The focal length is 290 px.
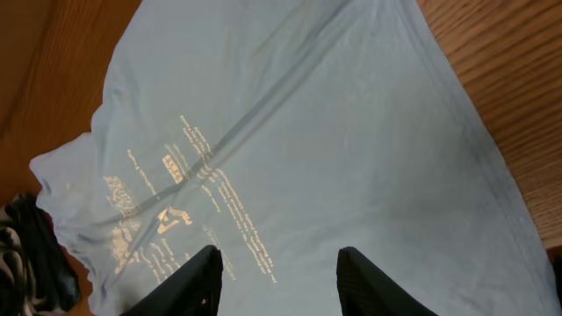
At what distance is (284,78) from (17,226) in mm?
605

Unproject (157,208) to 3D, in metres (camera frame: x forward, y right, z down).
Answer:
(0.412, -0.175, 0.075)

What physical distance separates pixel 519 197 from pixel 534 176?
18 millimetres

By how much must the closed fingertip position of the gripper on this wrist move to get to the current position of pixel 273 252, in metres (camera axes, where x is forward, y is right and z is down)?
(0.239, -0.006, 0.077)

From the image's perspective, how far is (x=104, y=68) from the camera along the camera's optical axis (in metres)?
0.39

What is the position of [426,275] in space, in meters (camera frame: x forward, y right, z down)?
(0.260, 0.136, 0.109)

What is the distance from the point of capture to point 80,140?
0.46 metres

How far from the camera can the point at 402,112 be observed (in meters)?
0.23

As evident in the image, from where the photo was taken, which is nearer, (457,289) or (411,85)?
(411,85)

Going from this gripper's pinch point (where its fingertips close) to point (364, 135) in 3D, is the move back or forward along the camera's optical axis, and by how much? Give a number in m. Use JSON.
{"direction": "forward", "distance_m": 0.159}

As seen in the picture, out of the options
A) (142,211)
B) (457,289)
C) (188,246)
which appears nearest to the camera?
(457,289)

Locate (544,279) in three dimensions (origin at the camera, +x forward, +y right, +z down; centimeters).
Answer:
(21.9, 20.6, 9.5)

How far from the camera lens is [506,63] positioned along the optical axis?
0.20 m

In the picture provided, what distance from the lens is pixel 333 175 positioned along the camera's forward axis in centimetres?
27.7

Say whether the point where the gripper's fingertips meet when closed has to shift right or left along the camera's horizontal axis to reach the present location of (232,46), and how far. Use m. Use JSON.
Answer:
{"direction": "left", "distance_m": 0.047}

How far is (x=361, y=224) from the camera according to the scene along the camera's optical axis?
276 mm

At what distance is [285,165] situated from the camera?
298 mm

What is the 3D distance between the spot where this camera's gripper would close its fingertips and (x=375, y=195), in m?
0.19

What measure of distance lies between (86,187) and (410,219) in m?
0.51

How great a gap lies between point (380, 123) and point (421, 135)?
0.03 m

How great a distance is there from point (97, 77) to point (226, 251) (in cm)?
30.3

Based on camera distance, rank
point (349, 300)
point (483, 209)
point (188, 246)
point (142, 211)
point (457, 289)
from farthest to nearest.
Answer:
point (142, 211) → point (188, 246) → point (457, 289) → point (483, 209) → point (349, 300)

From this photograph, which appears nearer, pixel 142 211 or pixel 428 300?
pixel 428 300

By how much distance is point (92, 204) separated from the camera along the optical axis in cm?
49.0

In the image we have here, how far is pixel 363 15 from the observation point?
23.1 cm

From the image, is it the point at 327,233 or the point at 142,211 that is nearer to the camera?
the point at 327,233

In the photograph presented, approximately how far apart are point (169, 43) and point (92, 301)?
22.27 inches
